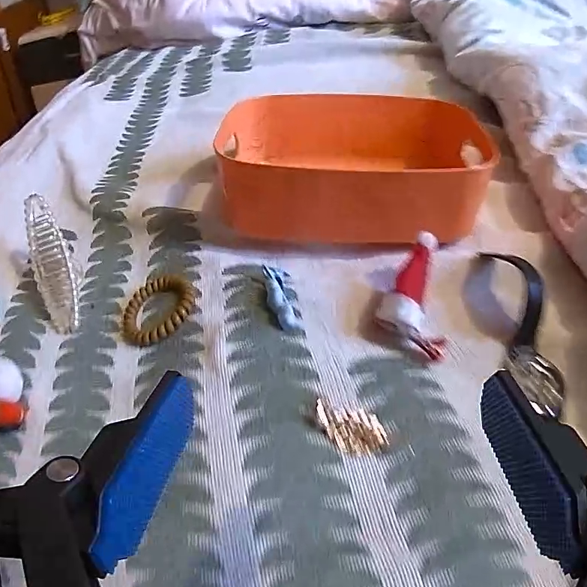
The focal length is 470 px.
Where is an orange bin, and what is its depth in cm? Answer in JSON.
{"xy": [387, 143], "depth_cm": 42.5}
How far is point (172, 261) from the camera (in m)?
0.34
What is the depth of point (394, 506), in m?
0.19
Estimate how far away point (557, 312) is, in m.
0.29
